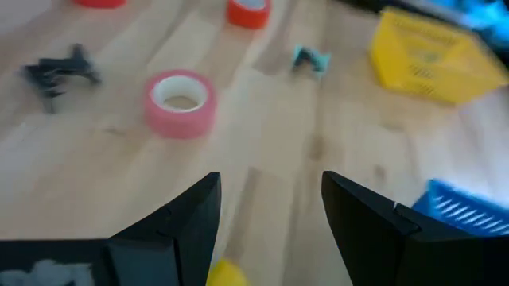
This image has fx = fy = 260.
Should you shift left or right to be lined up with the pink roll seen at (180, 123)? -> Left.
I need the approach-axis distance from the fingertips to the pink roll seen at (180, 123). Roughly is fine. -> Approx. 4 in.
